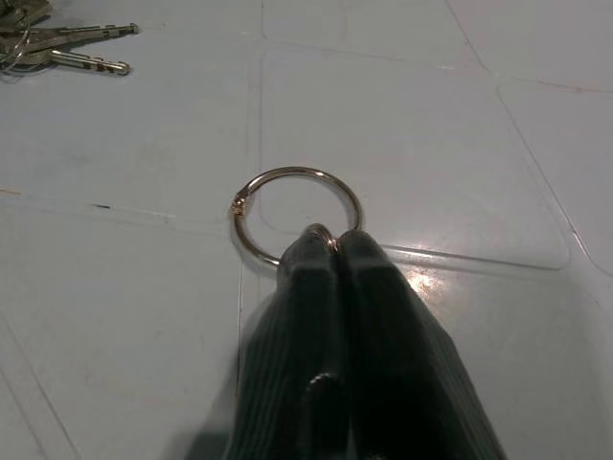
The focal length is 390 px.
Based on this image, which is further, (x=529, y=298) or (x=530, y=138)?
(x=530, y=138)

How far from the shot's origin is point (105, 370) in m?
0.090

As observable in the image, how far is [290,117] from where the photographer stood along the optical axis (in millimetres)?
152

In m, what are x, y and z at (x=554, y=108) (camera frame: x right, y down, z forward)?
(0.117, -0.055, 0.181)

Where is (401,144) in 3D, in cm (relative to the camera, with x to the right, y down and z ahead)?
(3.8, -3.2, 15.2)

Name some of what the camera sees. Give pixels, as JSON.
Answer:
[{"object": "thin silver metal ring", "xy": [297, 213]}]

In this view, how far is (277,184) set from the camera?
0.425 ft

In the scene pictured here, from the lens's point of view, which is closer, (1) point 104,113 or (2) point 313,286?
(2) point 313,286

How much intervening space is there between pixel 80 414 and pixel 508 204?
14.3cm

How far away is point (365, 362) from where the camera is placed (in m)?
0.063

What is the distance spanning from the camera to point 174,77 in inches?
6.22

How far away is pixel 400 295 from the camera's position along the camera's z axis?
0.226ft

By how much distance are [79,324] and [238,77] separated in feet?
0.376

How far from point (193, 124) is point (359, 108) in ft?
0.222

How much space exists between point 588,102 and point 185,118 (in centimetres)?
18.9

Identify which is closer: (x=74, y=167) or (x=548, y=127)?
(x=74, y=167)

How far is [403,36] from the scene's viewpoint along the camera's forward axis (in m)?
0.201

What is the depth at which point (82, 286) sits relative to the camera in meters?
0.101
